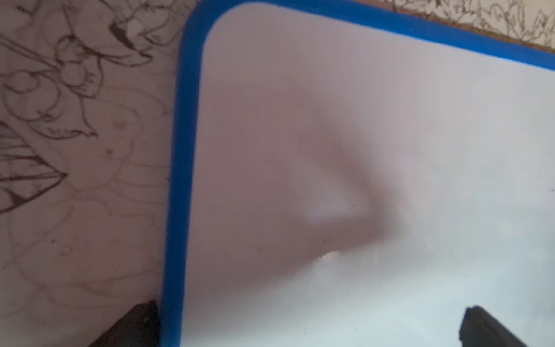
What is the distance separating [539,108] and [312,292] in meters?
0.12

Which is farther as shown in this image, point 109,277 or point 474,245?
point 474,245

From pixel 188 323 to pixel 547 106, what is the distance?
16.0cm

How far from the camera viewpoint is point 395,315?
0.13m

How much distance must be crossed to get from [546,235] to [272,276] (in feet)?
0.45

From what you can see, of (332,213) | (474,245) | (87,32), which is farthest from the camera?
(474,245)

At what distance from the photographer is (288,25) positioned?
0.297ft

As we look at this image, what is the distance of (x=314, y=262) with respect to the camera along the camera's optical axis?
115 millimetres

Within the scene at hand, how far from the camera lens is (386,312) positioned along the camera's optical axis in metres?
0.13

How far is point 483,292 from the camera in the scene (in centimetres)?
14.5

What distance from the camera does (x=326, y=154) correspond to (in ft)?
0.34

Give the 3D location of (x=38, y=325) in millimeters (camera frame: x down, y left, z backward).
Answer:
(37, 62, -96)

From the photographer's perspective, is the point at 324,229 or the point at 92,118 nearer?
the point at 92,118

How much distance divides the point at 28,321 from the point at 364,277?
10.1 cm

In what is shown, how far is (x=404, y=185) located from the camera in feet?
0.38

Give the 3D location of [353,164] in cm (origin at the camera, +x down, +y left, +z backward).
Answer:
(-0.3, -2.6, -10.9)

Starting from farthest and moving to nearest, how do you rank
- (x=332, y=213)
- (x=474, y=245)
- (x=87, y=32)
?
(x=474, y=245) > (x=332, y=213) > (x=87, y=32)

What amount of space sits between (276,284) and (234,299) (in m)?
0.01

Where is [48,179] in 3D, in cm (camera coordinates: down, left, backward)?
(0.1, 5.6, -8.7)

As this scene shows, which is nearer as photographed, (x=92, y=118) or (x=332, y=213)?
(x=92, y=118)

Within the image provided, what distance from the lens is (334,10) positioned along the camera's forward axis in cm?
9.3

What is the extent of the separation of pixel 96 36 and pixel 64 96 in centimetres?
1.6

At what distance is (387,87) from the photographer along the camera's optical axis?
0.342 ft
